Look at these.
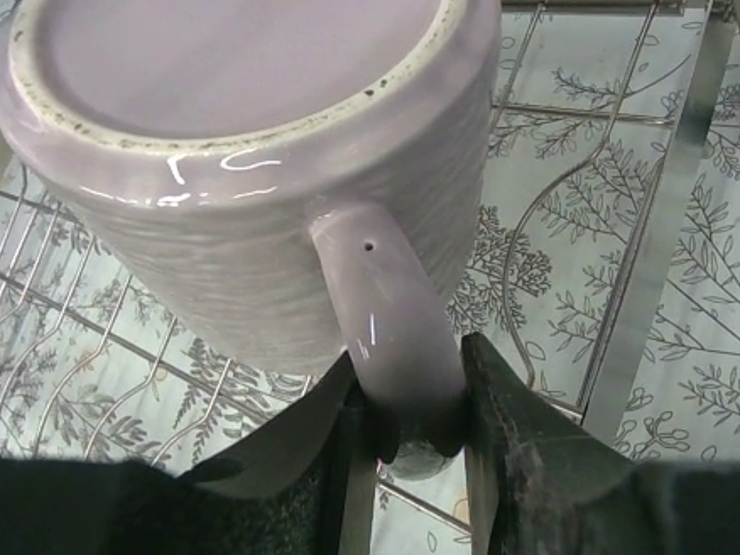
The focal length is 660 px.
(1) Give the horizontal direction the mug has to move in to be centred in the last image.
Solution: right
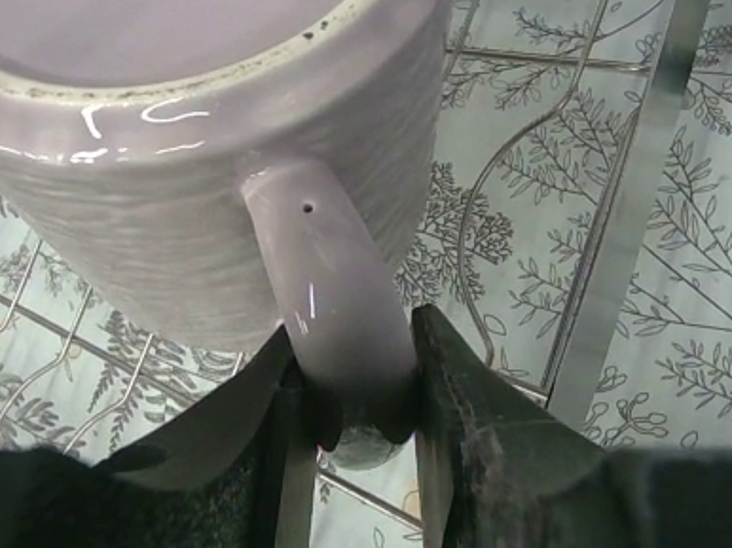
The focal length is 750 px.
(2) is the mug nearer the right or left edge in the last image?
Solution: left
